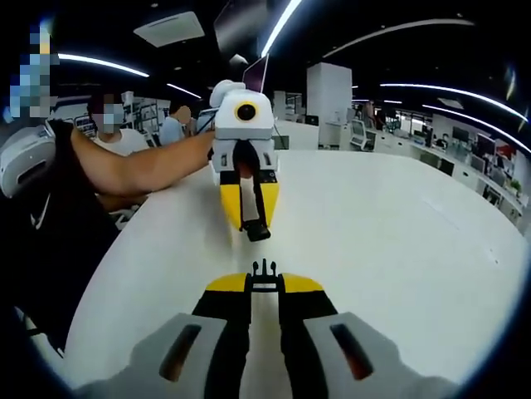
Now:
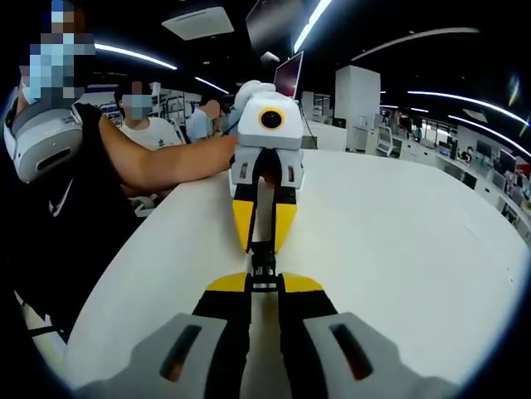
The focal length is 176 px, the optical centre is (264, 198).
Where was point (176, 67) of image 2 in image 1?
[148, 75]
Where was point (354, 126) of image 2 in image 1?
[327, 123]
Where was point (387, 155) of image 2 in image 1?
[362, 148]
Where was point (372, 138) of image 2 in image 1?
[346, 132]
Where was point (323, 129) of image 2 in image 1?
[295, 127]
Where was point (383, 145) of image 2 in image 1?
[357, 139]
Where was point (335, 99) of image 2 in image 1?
[307, 96]
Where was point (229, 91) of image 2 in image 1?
[200, 95]
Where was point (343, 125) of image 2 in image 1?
[316, 123]
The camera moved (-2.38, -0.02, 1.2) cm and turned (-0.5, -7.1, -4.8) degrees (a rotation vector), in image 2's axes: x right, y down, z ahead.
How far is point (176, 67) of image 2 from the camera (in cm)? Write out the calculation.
Same point in image 1: (148, 75)
Lens distortion: too large to triangulate
Estimated depth ≈ 334.5 cm
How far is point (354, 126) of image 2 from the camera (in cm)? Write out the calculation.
Same point in image 1: (327, 123)
Lens distortion: too large to triangulate
Estimated depth ≈ 385.3 cm
